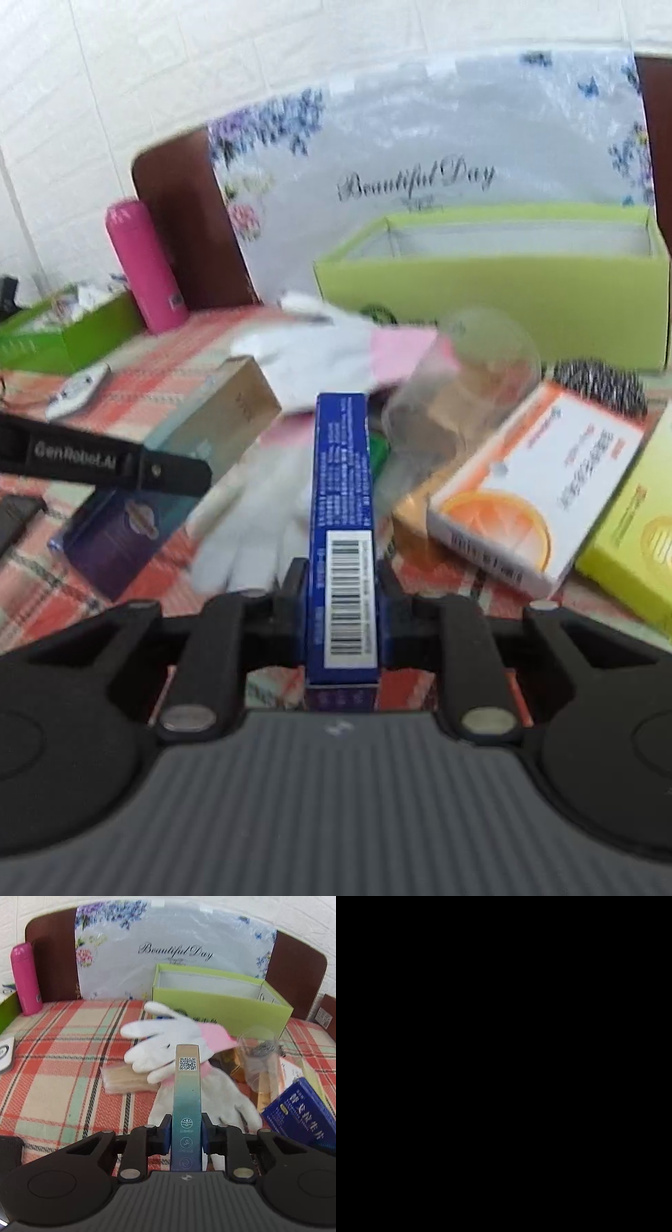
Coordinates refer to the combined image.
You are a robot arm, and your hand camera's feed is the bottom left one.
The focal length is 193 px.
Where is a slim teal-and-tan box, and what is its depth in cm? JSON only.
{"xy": [187, 1092], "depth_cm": 14.8}
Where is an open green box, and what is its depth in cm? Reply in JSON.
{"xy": [222, 1010], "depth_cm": 33.3}
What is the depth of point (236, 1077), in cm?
28.3
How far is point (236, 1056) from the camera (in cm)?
28.8
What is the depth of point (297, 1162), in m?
0.062
